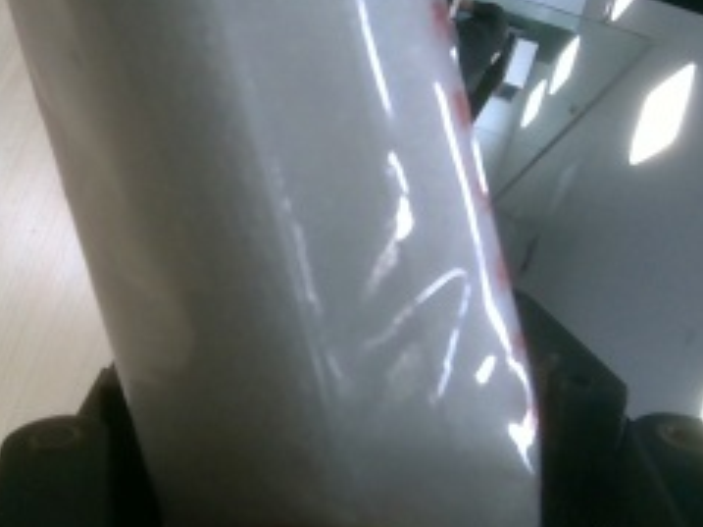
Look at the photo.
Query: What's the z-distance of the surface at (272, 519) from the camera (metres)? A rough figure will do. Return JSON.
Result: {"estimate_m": 0.07}
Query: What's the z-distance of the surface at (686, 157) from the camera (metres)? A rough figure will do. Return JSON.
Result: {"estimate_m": 3.51}
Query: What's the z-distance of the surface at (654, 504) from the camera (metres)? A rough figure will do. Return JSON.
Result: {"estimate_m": 0.07}
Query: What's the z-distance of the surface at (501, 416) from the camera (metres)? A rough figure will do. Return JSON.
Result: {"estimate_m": 0.07}
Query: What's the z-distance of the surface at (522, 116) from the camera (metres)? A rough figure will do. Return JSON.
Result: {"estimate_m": 4.04}
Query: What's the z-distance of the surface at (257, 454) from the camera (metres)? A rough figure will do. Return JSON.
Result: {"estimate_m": 0.07}
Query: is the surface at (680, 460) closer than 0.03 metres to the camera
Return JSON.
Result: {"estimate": false}
